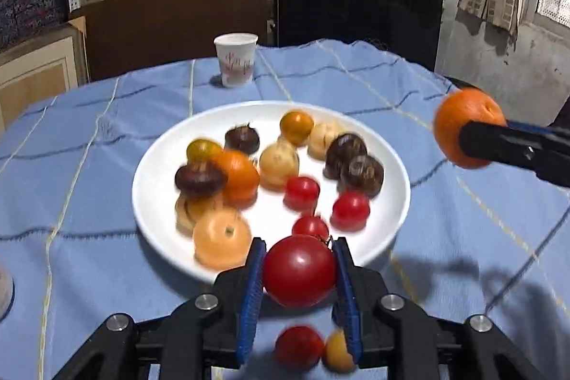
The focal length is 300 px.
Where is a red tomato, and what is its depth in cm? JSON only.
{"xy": [300, 272], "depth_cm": 10.4}
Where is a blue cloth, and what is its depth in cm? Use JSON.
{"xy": [470, 232], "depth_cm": 26.0}
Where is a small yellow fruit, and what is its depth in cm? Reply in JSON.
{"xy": [337, 351], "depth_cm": 15.8}
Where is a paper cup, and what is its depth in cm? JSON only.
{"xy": [235, 58], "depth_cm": 44.5}
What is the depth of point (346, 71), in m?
0.567
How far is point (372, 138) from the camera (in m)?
0.323
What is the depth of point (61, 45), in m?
0.847
